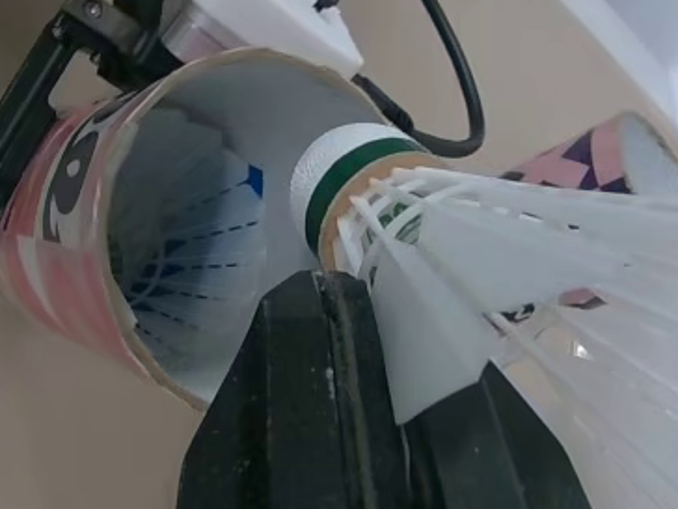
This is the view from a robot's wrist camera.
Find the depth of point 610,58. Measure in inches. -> 32.1 inches
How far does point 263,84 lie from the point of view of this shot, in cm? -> 13.4 centimeters
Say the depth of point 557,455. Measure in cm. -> 6.6 centimeters
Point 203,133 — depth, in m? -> 0.161 meters
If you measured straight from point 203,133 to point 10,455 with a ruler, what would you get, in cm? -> 13.0 centimeters
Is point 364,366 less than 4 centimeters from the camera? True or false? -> False
